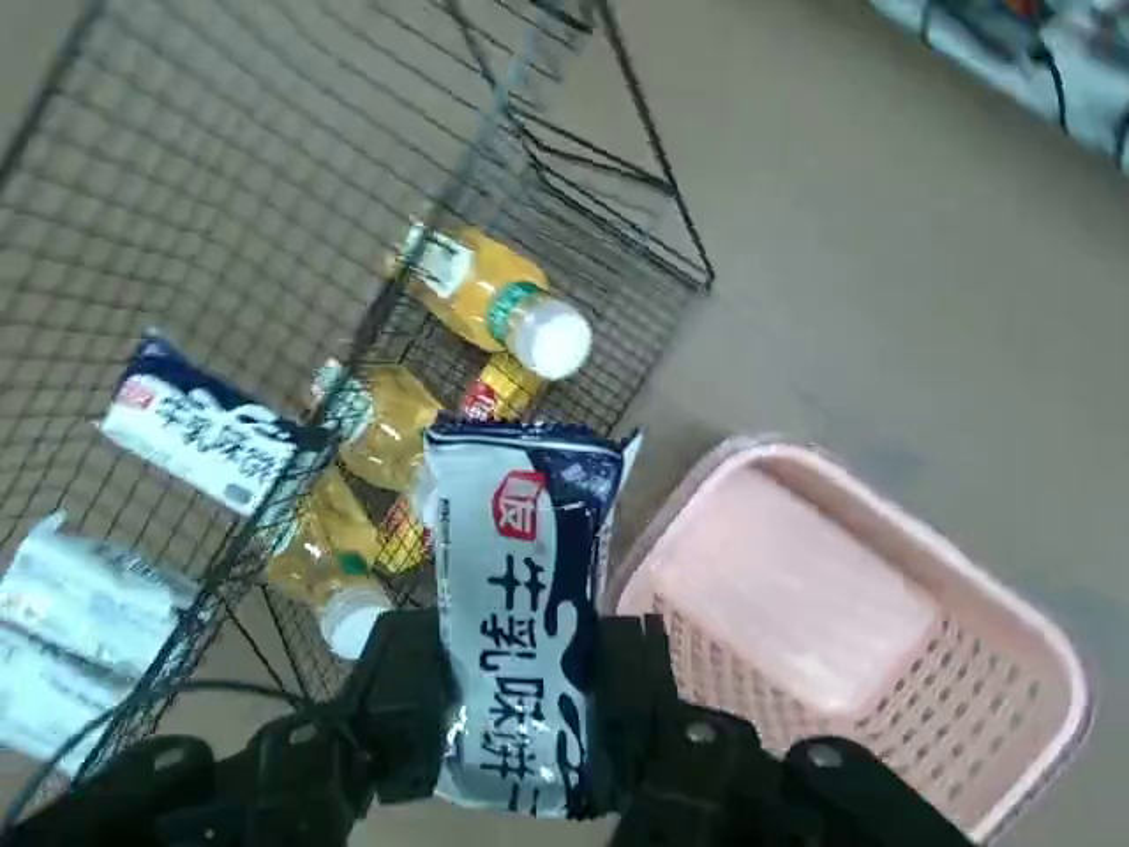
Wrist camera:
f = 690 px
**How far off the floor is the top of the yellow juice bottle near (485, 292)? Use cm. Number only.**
26.7

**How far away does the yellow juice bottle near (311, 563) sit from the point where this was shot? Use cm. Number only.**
40.5

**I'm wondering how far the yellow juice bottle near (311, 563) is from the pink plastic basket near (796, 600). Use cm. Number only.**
41.4

